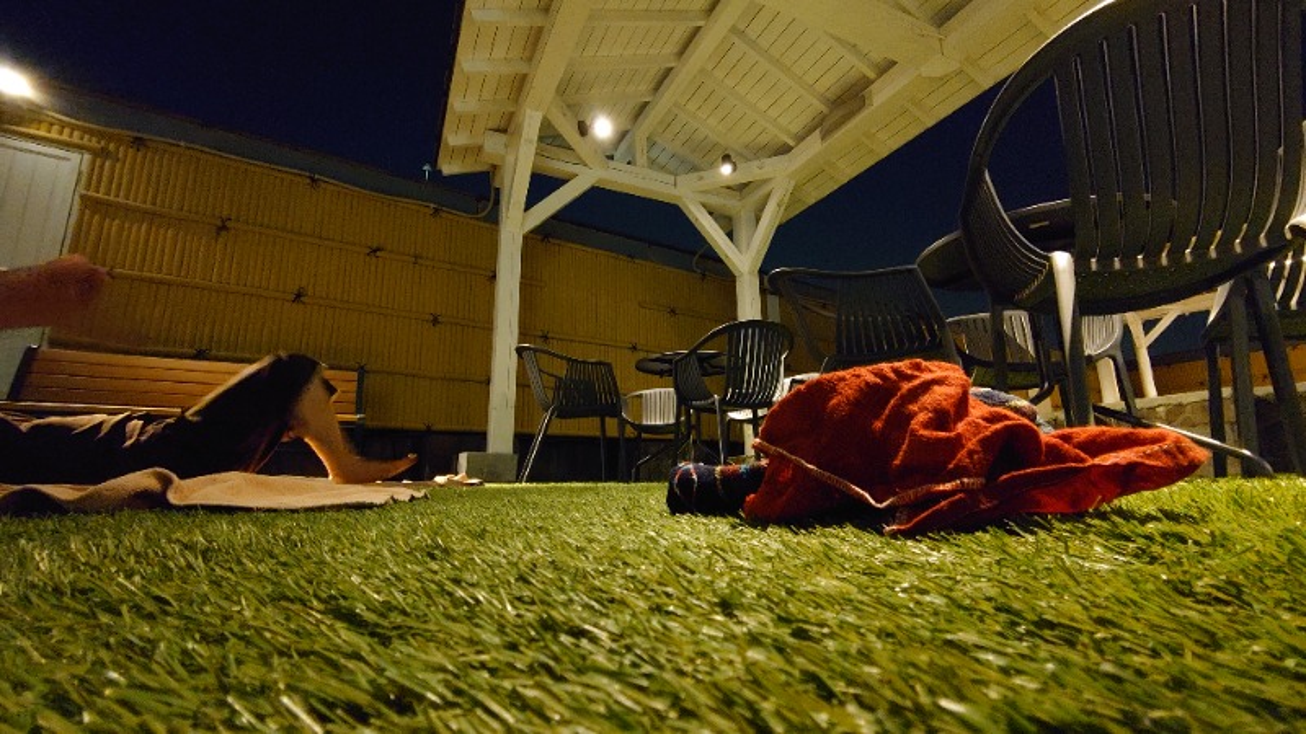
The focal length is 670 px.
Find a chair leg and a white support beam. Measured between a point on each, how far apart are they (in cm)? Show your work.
Chair leg: at (1241, 369), depth: about 131.1 cm
White support beam: at (508, 281), depth: about 433.4 cm
Difference in the image plane: about 215.5 cm
Depth difference = 433.4 - 131.1 = 302.3 cm
Straight-line distance = sqrt(difference in the image plane^2 + depth difference^2) = sqrt(215.5^2 + 302.3^2) = 371.2 cm
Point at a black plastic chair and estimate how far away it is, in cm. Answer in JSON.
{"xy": [864, 315], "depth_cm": 170.5}
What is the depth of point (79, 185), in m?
4.165
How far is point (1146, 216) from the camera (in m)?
1.012
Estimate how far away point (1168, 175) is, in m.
1.000
